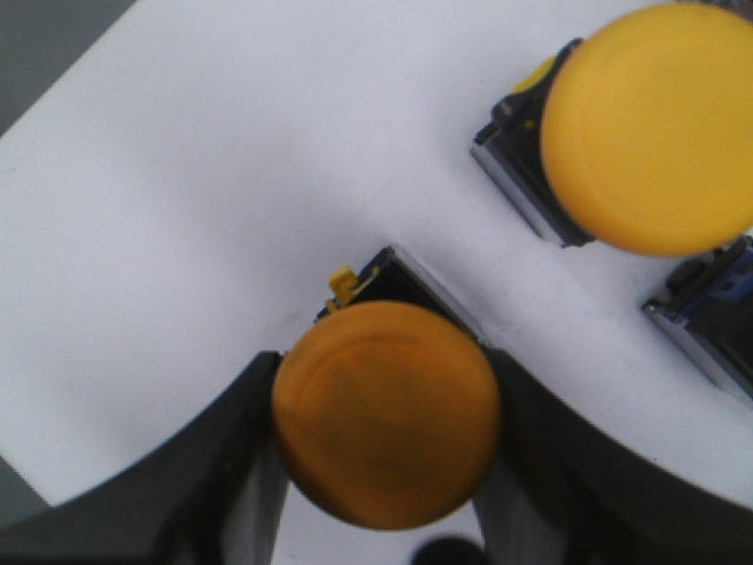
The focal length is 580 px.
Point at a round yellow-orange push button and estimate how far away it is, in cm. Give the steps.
Location: (386, 412)
Endpoints: (295, 346), (478, 484)
Size in pixels = √((478 - 295)² + (484 - 346)²) = 229 px
True size ≈ 3.8 cm
Distance from the camera = focal length × true size / size in pixels = 580 × 3.8 / 229 = 9.6 cm
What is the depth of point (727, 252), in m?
0.150
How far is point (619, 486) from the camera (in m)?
0.070
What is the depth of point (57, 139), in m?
0.166
